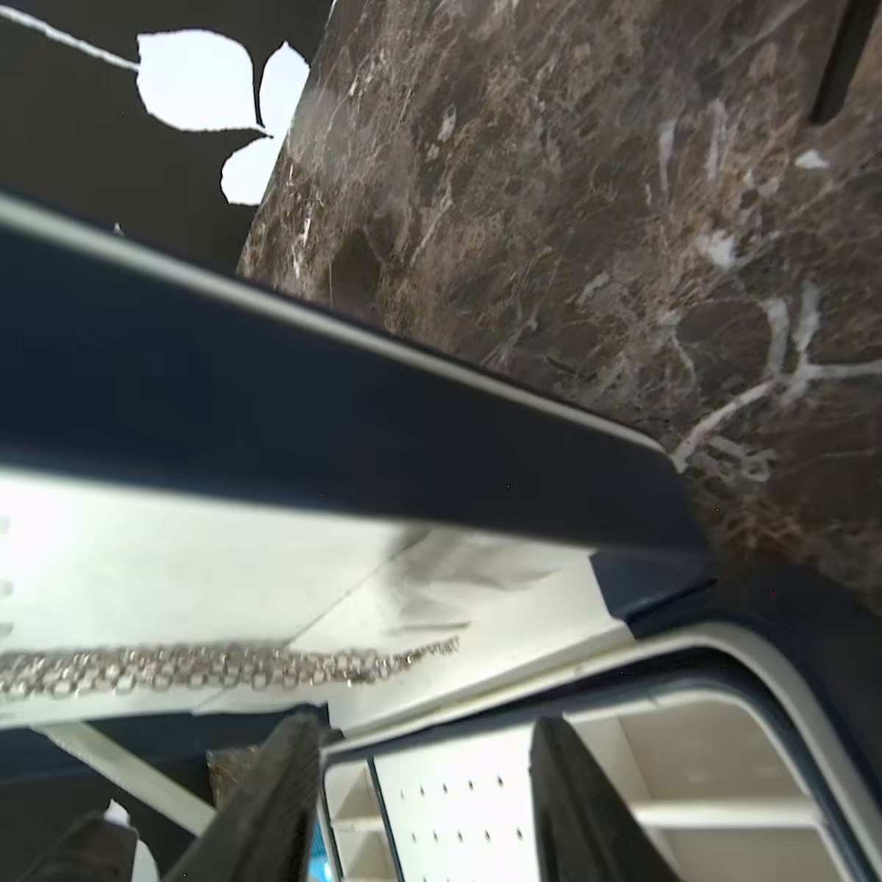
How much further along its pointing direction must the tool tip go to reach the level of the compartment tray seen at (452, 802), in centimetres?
4.3 cm
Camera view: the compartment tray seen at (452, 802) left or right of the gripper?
right
